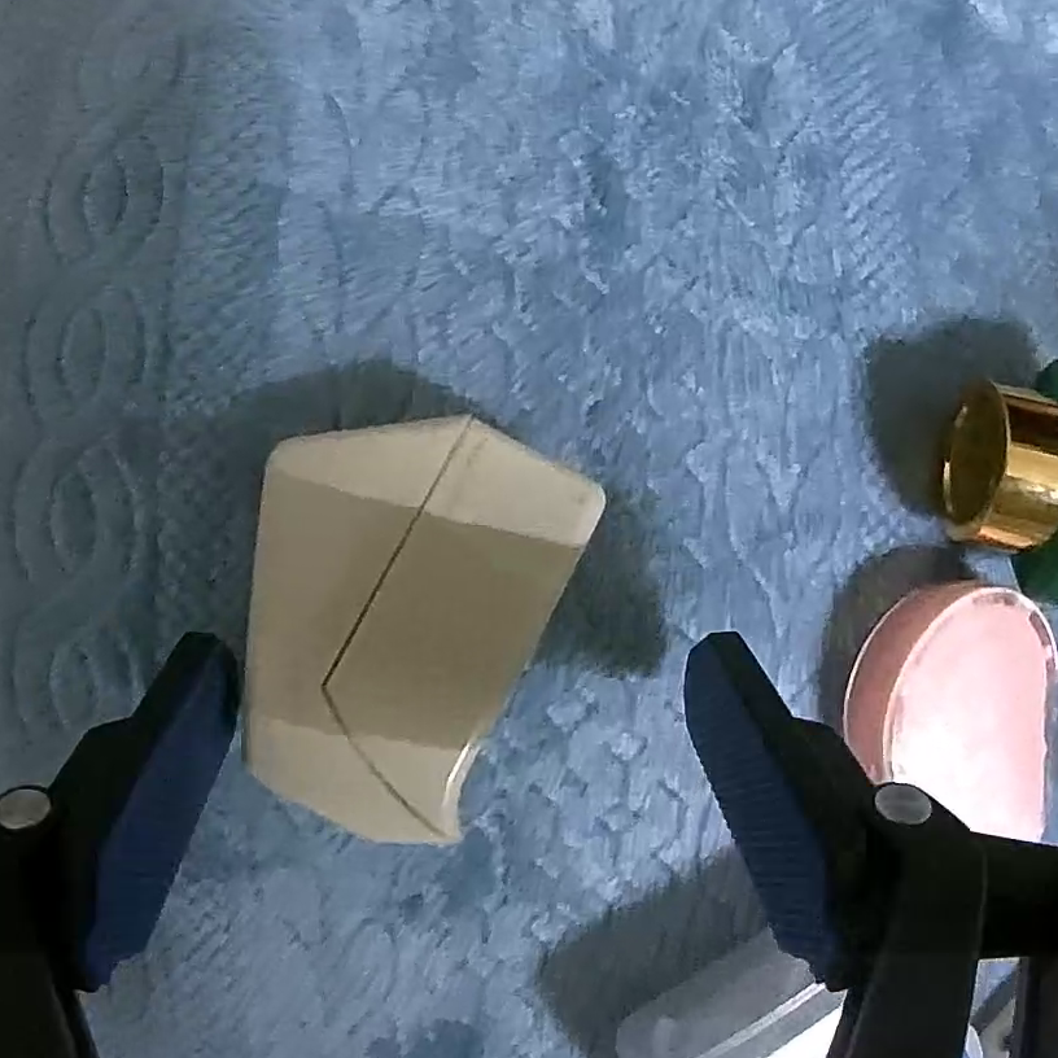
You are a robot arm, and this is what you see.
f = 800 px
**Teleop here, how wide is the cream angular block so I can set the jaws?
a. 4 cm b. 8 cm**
a.

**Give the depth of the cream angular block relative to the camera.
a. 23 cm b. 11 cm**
b.

